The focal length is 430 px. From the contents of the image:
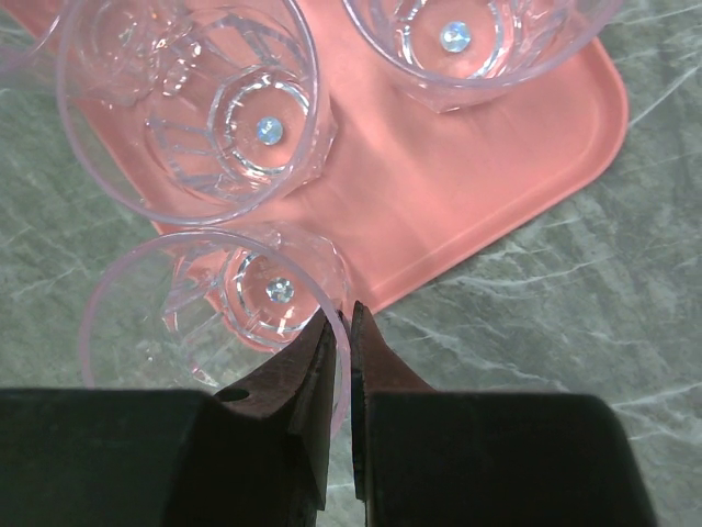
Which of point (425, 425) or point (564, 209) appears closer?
point (425, 425)

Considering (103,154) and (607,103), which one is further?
(103,154)

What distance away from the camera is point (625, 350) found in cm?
21.7

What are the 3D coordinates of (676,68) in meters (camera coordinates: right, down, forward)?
(0.145, -0.088, 0.195)

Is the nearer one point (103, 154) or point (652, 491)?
point (652, 491)

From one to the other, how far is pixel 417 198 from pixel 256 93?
96mm

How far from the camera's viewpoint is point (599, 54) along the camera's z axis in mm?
189

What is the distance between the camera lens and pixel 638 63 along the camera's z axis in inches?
7.73

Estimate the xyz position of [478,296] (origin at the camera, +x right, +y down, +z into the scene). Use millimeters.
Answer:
(61, 18, 221)

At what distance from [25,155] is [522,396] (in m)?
0.291

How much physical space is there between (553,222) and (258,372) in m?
0.175

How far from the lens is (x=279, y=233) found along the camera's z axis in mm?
220

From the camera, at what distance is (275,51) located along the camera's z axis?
0.209 meters

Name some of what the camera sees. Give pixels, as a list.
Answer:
- seventh glass (263, 294)

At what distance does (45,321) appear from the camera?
0.251m

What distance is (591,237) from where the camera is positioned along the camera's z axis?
211mm

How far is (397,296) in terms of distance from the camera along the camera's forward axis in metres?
0.212

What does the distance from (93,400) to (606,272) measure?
229 millimetres
